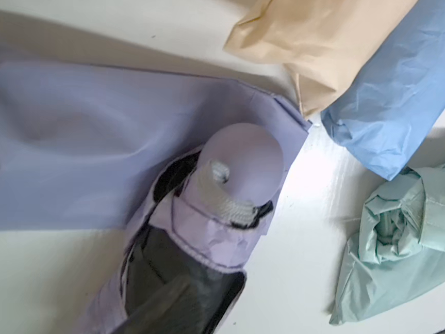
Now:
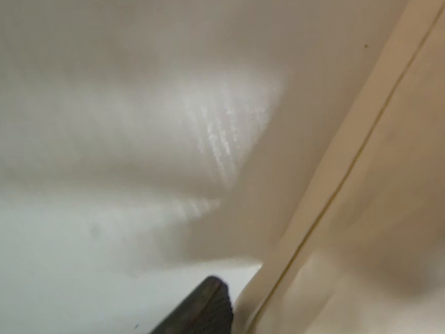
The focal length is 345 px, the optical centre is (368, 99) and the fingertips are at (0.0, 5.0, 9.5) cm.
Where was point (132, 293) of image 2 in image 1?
[164, 3]
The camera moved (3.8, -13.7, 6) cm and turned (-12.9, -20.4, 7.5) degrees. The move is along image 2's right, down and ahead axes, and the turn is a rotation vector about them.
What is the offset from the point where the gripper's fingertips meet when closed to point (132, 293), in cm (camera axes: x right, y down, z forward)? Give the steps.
Same point in image 1: (164, 3)
Lens distortion: small
Corrected for the turn = (164, 3) rotated by (12.9, 20.4, -7.5) degrees = (282, -49)
Shift in y = -49 − 293 = -342 px
Pixels from centre = -49 − 99 = -148 px
Depth = (focal length × move down − pixels from centre × move ahead) / shift = (345 × (-13.7) − (-148) × 6) / (-342) = (-4726.5 − (-888)) / (-342) = -3838.5 / (-342) = 11.2 cm
Right of the camera ≈ -7.7 cm
Down from the camera ≈ 5.9 cm
From the fingertips = (right, down, depth) − fingertips = (-7.7, 5.9, 11.2) − (0.0, 5.0, 9.5) = (-7.7, 0.9, 1.7) cm
Between the fingers? no
